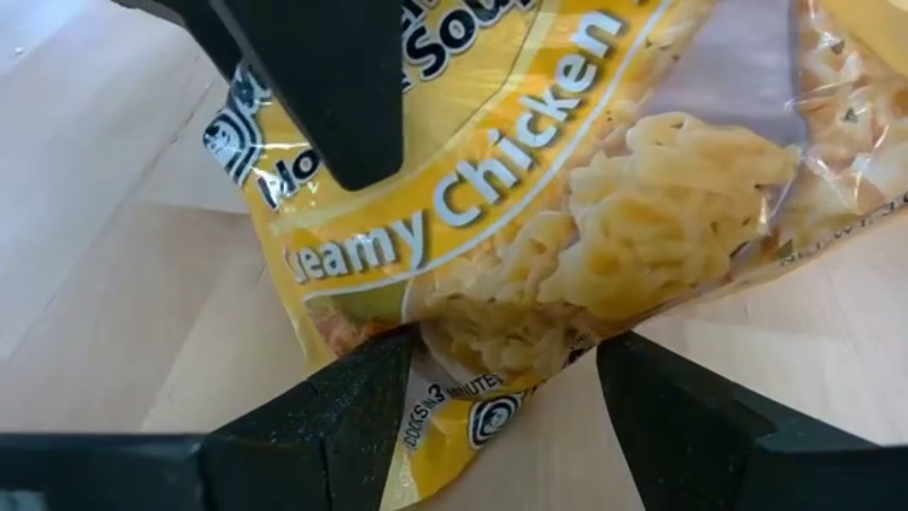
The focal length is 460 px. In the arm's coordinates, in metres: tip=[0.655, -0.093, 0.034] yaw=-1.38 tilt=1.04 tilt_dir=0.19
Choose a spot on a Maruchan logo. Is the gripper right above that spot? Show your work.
Maruchan logo: pixel (493, 412)
Spot straight below the gripper: (500, 340)
Gap right in the picture ≈ -0.002 m
Gap up in the picture ≈ -0.016 m
Picture right, in the arm's axes = (cos(yaw), sin(yaw)) = (cos(-1.38), sin(-1.38)) = (0.190, -0.982)
Picture up, in the arm's axes = (-sin(yaw), cos(yaw)) = (0.982, 0.190)
Move = gap right × picture right + gap up × picture up = -0.002 × (0.190, -0.982) + (-0.016) × (0.982, 0.190) = (-0.016, -0.001) m
New position = tip + move = (0.655, -0.093) + (-0.016, -0.001) = (0.639, -0.094) m
Length of the move = √((-0.016)² + (-0.001)²) = 0.016 m
Lined up (within 0.02 m)? 0.016 < 0.02, so yes
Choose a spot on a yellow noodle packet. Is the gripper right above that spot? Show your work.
Yellow noodle packet: pixel (657, 142)
Spot straight below the gripper: (500, 340)
Gap right in the picture ≈ 0.021 m
Gap up in the picture ≈ 0.005 m
Picture right, in the arm's axes = (cos(yaw), sin(yaw)) = (cos(-1.38), sin(-1.38)) = (0.190, -0.982)
Picture up, in the arm's axes = (-sin(yaw), cos(yaw)) = (0.982, 0.190)
Move = gap right × picture right + gap up × picture up = 0.021 × (0.190, -0.982) + 0.005 × (0.982, 0.190) = (0.009, -0.020) m
New position = tip + move = (0.655, -0.093) + (0.009, -0.020) = (0.664, -0.113) m
Length of the move = √(0.009² + (-0.020)²) = 0.022 m
Lined up (within 0.02 m)? 0.022 ≥ 0.02, so no
